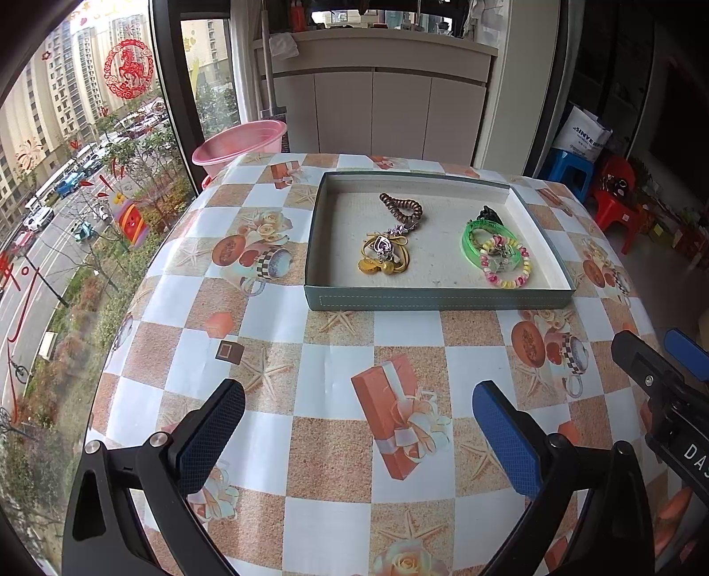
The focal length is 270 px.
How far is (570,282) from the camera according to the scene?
0.771 ft

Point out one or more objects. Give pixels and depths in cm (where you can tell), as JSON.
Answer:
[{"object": "brown coil bracelet", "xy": [401, 206]}, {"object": "pink-and-yellow bead bracelet", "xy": [510, 282]}, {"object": "green bangle", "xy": [474, 247]}, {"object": "checked worktop", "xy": [328, 523], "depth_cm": 14.8}, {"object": "black clip", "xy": [488, 215], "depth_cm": 31.8}, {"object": "grey-green tray", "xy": [439, 299], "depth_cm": 23.8}]

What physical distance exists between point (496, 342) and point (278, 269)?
234 millimetres

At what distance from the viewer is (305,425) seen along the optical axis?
193mm

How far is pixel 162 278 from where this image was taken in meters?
0.263

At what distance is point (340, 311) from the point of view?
256mm

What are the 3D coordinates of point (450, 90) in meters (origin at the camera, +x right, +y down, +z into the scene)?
(0.456, -1.042, 0.979)

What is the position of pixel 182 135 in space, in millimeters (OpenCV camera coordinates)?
(-705, -676, 781)

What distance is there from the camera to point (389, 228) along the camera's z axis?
1.006 feet

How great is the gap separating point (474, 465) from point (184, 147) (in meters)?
1.290

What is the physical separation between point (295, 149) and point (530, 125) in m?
1.273

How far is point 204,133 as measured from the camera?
2.898ft

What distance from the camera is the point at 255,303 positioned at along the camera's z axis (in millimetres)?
255

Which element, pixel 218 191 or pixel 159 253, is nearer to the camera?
pixel 159 253

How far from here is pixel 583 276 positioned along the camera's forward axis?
0.286 metres

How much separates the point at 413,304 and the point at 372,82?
1304 mm

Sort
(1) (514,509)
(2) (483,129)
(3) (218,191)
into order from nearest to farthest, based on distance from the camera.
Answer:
(1) (514,509) < (3) (218,191) < (2) (483,129)

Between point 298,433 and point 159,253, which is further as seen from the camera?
point 159,253
